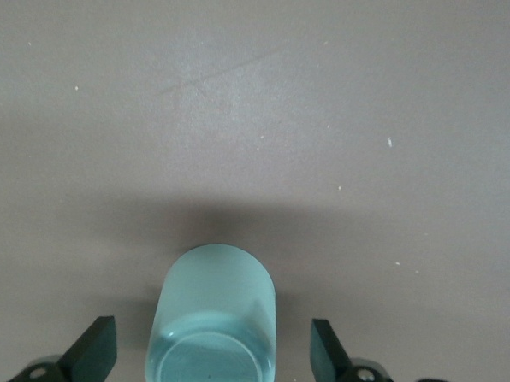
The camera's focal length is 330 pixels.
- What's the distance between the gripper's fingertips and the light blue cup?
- Approx. 29 millimeters
